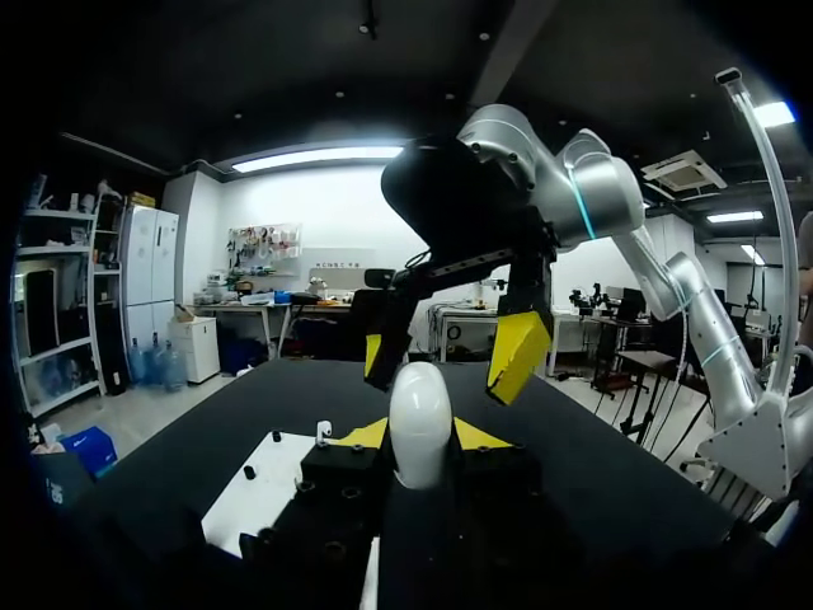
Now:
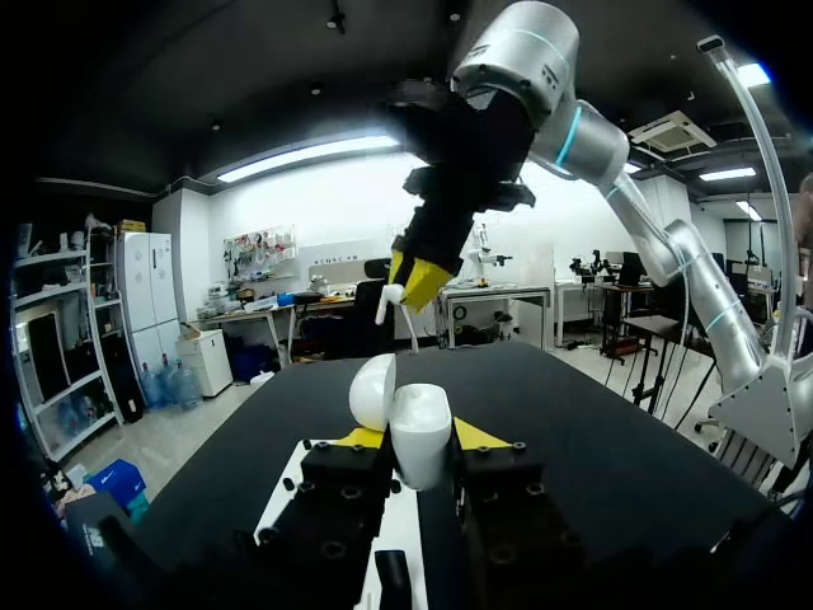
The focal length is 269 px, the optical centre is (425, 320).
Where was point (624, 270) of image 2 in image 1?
[623, 305]
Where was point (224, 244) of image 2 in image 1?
[229, 233]
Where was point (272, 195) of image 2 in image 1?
[283, 191]
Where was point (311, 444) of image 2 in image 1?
[281, 437]
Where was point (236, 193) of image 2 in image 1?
[249, 185]
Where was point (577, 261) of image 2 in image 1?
[577, 292]
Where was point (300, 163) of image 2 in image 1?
[316, 163]
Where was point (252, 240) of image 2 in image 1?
[257, 234]
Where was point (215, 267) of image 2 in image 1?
[217, 255]
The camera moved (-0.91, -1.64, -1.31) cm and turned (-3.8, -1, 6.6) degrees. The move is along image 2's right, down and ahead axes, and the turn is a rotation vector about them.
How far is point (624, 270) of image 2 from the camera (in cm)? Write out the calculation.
Match in image 1: (623, 305)
Lens distortion: too large to triangulate
Depth: about 215.0 cm
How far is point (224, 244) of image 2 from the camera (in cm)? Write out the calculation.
Match in image 1: (229, 233)
Lens distortion: too large to triangulate
Depth: about 280.7 cm
